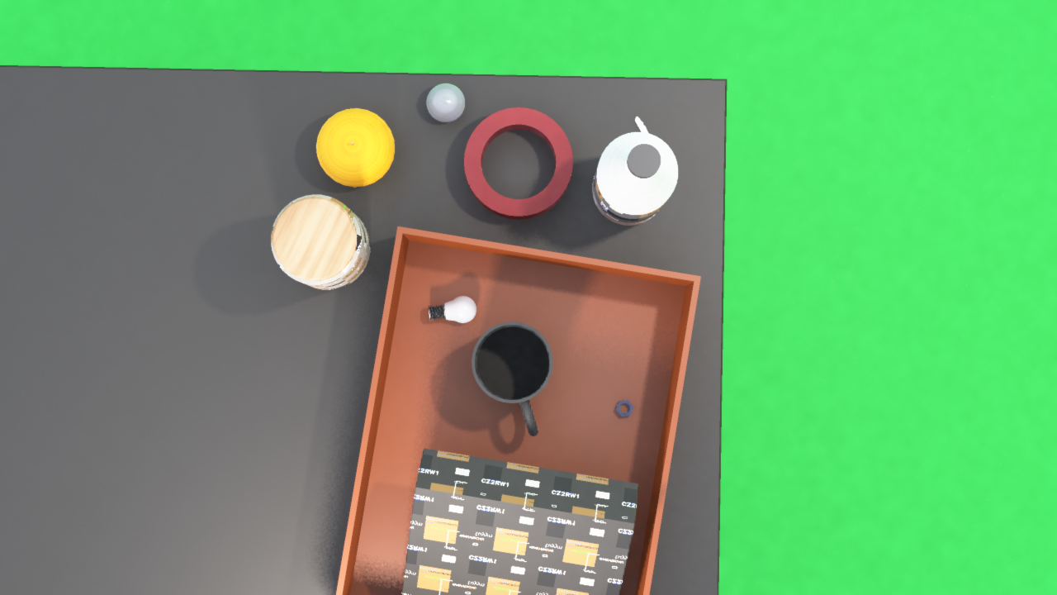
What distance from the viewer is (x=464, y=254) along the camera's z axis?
226.4 cm

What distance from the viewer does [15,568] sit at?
225.5 centimetres

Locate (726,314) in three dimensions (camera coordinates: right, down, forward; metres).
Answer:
(0.261, 0.022, 2.901)

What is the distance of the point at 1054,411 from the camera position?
2897mm

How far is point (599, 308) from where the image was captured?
2262mm

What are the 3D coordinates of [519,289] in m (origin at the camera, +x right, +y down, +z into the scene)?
(-0.009, -0.008, 2.263)

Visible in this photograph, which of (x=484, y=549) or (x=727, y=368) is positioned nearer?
(x=484, y=549)

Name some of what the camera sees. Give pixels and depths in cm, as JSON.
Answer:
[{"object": "jar", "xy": [320, 242], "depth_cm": 211.3}, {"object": "bulb", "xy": [454, 310], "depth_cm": 223.7}]

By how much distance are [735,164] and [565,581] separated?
35.69 inches

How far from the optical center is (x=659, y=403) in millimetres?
2259

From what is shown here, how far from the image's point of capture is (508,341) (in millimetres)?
2257

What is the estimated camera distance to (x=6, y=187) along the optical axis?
2269 millimetres

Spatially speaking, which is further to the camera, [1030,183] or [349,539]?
[1030,183]

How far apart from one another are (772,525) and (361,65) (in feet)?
2.67

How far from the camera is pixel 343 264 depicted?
2113 mm

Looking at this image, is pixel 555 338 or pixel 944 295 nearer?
pixel 555 338

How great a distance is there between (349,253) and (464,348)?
0.20 m

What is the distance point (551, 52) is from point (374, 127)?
0.75 meters
